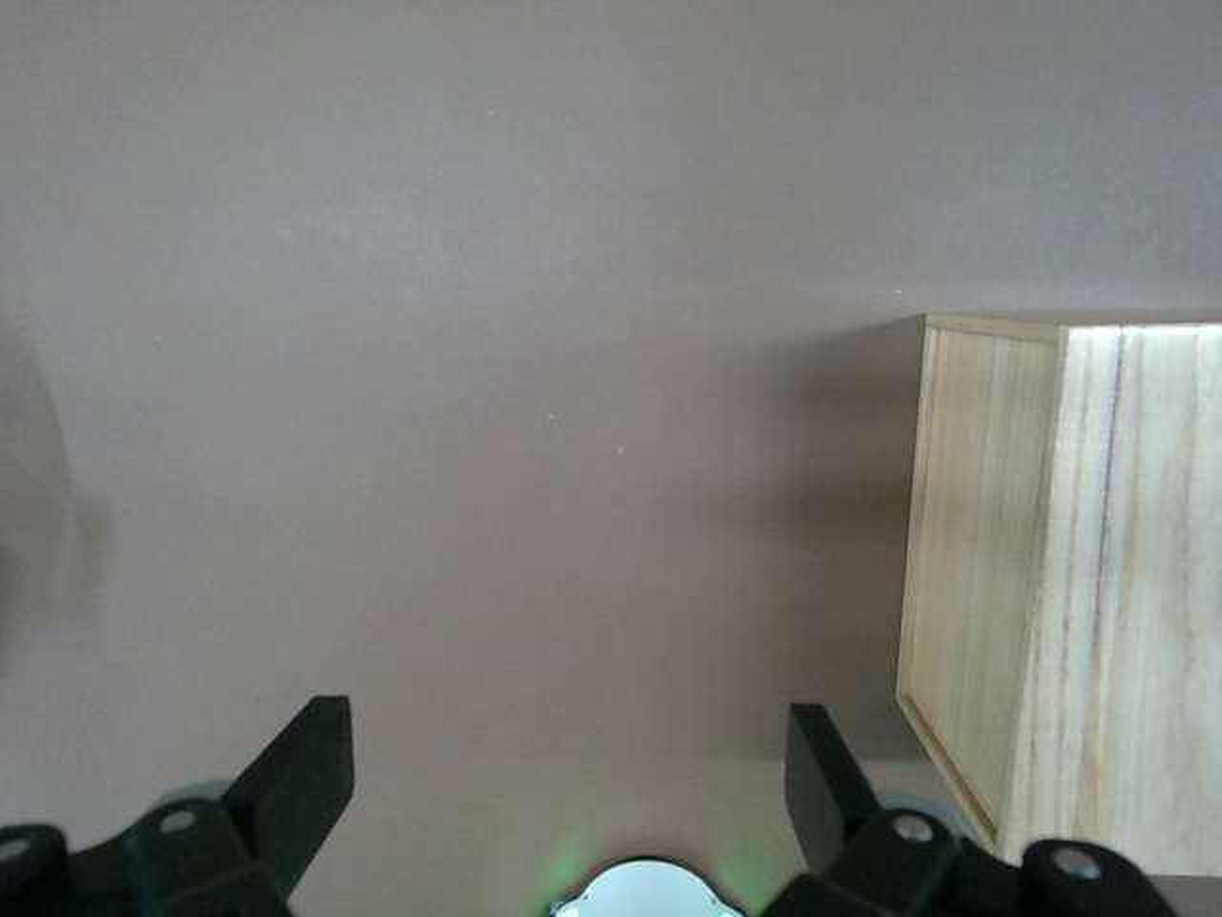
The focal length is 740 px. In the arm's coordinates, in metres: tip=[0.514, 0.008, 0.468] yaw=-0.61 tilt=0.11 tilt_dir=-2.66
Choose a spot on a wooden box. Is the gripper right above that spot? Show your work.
Wooden box: pixel (1060, 595)
Where the gripper would land: (634, 434)
Offset right in the image ≈ 0.253 m
Offset up in the image ≈ -0.065 m
Image right, in the arm's axes = (cos(yaw), sin(yaw)) = (cos(-0.61), sin(-0.61)) = (0.820, -0.573)
Image up, in the arm's axes = (-sin(yaw), cos(yaw)) = (0.573, 0.820)
Move = offset right · image right + offset up · image up = 0.253 · (0.820, -0.573) + (-0.065) · (0.573, 0.820) = (0.170, -0.198) m
Goal = tip + move = (0.514, 0.008) + (0.170, -0.198) = (0.684, -0.190) m
Distance to move = √(0.170² + (-0.198)²) = 0.261 m
Lined up (within 0.02 m)? 0.261 ≥ 0.02, so no
